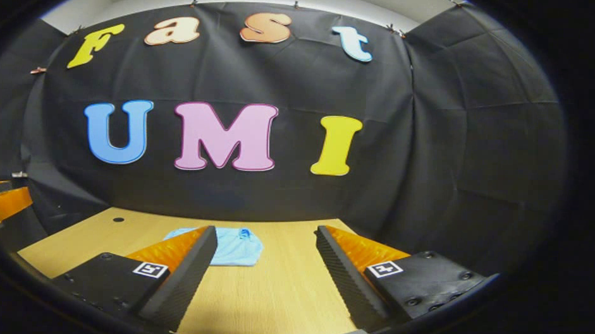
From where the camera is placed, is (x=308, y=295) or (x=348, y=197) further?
(x=348, y=197)

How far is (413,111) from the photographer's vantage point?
79.1cm

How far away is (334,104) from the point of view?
26.73 inches

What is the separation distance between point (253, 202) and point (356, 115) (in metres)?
0.573

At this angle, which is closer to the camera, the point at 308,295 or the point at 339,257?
the point at 339,257

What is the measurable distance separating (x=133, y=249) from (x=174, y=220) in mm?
286

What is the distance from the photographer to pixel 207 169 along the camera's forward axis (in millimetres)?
628

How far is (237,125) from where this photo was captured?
0.603 m

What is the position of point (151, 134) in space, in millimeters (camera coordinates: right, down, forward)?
(-507, -130, 516)

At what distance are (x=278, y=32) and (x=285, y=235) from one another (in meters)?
0.883

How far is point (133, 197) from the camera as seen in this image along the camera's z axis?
568mm

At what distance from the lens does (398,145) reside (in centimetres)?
80.6

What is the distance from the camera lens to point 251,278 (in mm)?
435

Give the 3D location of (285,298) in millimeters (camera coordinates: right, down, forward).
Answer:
(-8, 379, 361)

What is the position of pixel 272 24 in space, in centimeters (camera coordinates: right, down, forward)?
(-5.9, -61.0, 51.0)

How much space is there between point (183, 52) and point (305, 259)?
0.919 meters

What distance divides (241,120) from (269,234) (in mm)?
487

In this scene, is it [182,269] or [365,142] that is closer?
[182,269]

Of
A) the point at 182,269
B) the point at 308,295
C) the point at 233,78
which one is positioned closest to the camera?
the point at 182,269

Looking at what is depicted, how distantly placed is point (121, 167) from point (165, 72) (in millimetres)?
460

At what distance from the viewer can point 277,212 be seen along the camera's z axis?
0.781 meters

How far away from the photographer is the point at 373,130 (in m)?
0.768

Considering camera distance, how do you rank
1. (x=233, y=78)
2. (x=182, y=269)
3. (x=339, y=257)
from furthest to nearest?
(x=233, y=78), (x=339, y=257), (x=182, y=269)
